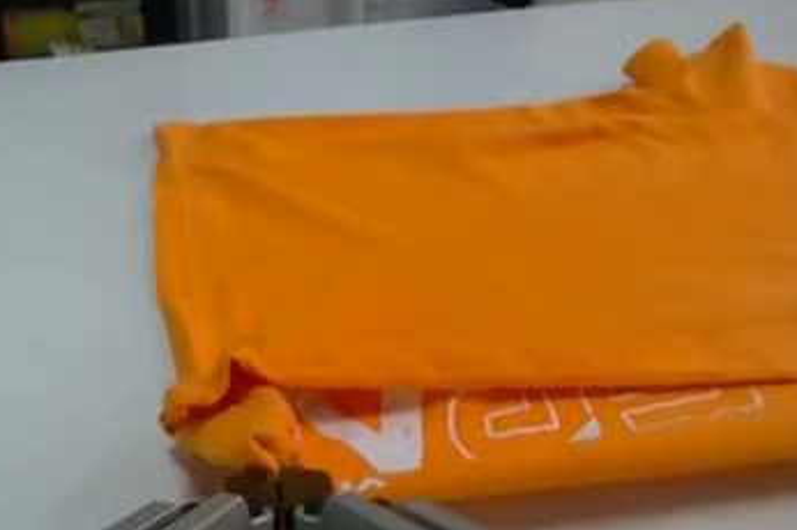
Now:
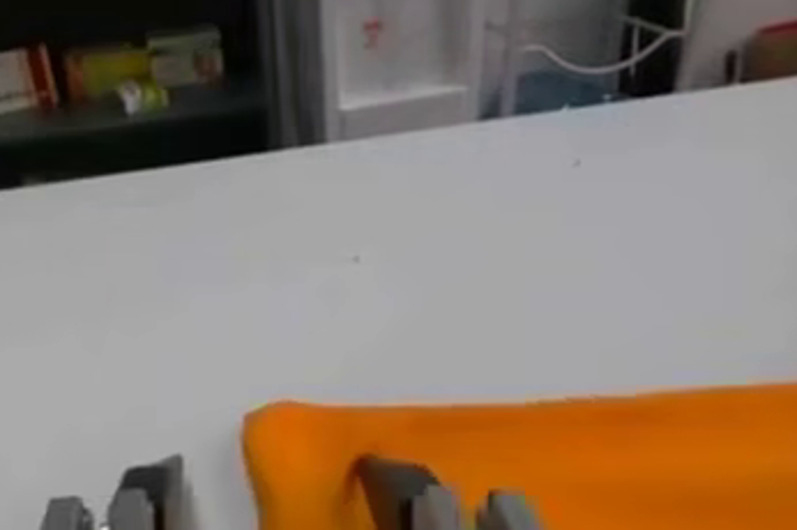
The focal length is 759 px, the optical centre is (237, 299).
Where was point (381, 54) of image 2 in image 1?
[279, 20]
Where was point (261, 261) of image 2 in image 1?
[146, 85]
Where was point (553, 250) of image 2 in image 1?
[310, 78]
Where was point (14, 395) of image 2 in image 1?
[4, 138]
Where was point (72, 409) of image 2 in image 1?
[37, 141]
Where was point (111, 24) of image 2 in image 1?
out of view
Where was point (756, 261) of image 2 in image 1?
[413, 81]
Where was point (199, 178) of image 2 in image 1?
[111, 50]
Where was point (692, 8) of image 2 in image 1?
out of view
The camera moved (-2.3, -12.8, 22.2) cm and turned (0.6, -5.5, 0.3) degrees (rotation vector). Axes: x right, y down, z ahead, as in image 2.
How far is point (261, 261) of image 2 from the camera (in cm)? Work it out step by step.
Same point in image 1: (146, 85)
Lens distortion: small
Without the rotation = (146, 85) rotated by (-0.6, 5.5, -0.3) degrees = (218, 95)
Shift in y = 95 - 261 = -166 px
Pixels from centre = 95 - 299 = -204 px
Depth = (focal length × move down - pixels from centre × move ahead) / shift = (759 × (-12.8) - (-204) × 22.2) / (-166) = (-9715.2 - (-4528.8)) / (-166) = -5186.4 / (-166) = 31.2 cm
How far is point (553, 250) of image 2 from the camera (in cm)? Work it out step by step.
Same point in image 1: (310, 78)
Lens distortion: small
Without the rotation = (310, 78) rotated by (-0.6, 5.5, -0.3) degrees = (383, 83)
Shift in x = 383 - 553 = -170 px
Pixels from centre = 383 - 237 = 146 px
Depth = (focal length × move right - pixels from centre × move ahead) / shift = (759 × (-2.3) - 146 × 22.2) / (-170) = (-1745.7 - 3241.2) / (-170) = -4986.9 / (-170) = 29.3 cm
